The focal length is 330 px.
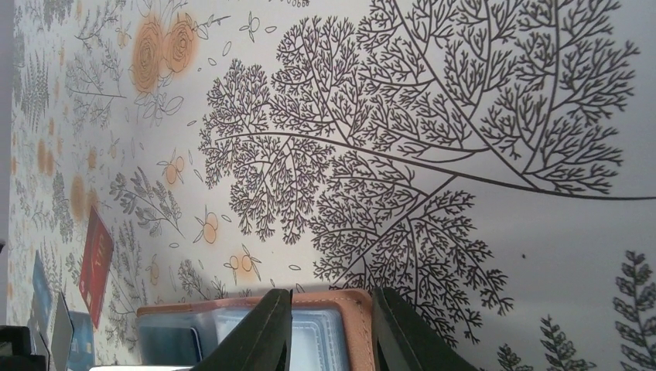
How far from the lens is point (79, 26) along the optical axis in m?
0.283

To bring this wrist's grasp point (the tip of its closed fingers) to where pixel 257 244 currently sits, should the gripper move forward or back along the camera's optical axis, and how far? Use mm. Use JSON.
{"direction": "forward", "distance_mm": 39}

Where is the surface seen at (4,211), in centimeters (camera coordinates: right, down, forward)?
(-53.2, 3.7, 53.8)

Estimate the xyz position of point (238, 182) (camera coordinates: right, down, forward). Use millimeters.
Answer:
(-39, -3, 141)

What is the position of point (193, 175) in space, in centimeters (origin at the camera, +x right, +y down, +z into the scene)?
(-6.7, -0.7, 16.5)

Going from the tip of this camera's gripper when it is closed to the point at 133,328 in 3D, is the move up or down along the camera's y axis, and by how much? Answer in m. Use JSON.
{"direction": "down", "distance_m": 0.058}

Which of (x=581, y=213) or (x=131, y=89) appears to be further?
(x=131, y=89)

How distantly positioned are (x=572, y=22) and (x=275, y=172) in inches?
3.80

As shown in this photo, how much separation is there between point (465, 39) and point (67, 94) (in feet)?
1.192

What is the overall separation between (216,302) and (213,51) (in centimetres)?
11.5

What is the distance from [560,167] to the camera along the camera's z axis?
7.0 cm

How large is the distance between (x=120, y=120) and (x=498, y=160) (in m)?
0.238

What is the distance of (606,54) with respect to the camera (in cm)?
6.5

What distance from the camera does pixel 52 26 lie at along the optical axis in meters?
0.339

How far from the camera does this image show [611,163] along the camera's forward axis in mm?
65

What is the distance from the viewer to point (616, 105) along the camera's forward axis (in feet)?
0.211

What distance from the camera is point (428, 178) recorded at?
89mm

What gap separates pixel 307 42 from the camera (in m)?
0.115

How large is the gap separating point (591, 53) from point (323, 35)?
74 mm

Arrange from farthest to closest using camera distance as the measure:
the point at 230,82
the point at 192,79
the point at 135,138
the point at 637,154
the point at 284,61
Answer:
the point at 135,138
the point at 192,79
the point at 230,82
the point at 284,61
the point at 637,154

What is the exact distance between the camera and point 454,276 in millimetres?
85

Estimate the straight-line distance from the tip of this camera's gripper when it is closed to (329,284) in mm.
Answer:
16

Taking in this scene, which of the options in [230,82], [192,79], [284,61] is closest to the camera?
[284,61]

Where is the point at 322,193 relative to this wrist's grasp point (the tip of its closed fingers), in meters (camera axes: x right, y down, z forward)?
(-0.004, -0.032, 0.017)

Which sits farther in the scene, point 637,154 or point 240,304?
point 240,304

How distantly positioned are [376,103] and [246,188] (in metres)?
0.068

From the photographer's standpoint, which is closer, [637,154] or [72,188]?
[637,154]
